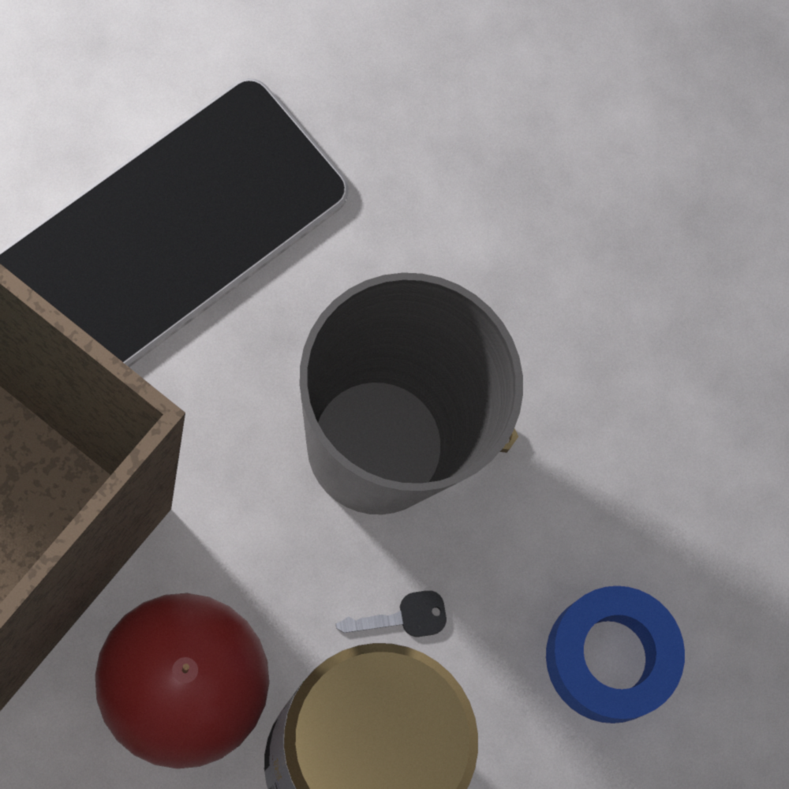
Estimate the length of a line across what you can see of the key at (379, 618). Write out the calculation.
Physical span ≈ 4.8 cm
Endpoints: (336, 625), (444, 610)
Span in pixels = √((444 − 336)² + (625 − 610)²) = 109 px
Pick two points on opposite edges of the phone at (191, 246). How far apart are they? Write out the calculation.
Physical span ≈ 7.6 cm
Endpoints: (127, 160), (226, 293)
Span in pixels = √((226 − 127)² + (293 − 160)²) = 166 px
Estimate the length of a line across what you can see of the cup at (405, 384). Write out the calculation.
Physical span ≈ 9.0 cm
Endpoints: (305, 434), (508, 333)
Span in pixels = √((508 − 305)² + (434 − 333)²) = 227 px
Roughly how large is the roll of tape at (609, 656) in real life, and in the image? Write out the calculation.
Physical span ≈ 6.0 cm
Endpoints: (553, 685), (676, 623)
Span in pixels = √((676 − 553)² + (685 − 623)²) = 138 px
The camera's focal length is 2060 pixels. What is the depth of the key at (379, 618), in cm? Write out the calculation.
Distance from the camera = focal length × physical span ÷ span in pixels = 2060 × 4.8 ÷ 109 = 90.7 cm
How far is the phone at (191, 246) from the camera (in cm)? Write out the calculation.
Distance from the camera = focal length × physical span ÷ span in pixels = 2060 × 7.6 ÷ 166 = 94.3 cm
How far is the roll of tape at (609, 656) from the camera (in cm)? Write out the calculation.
Distance from the camera = focal length × physical span ÷ span in pixels = 2060 × 6.0 ÷ 138 = 89.6 cm
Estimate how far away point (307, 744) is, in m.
0.770
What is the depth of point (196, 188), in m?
0.928
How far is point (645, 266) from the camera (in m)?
0.956
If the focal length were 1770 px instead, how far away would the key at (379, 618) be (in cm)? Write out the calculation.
Distance from the camera = focal length × physical span ÷ span in pixels = 1770 × 4.8 ÷ 109 = 77.9 cm
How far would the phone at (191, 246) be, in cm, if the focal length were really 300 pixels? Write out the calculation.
Distance from the camera = focal length × physical span ÷ span in pixels = 300 × 7.6 ÷ 166 = 13.7 cm
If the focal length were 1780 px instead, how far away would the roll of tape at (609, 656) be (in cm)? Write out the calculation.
Distance from the camera = focal length × physical span ÷ span in pixels = 1780 × 6.0 ÷ 138 = 77.4 cm
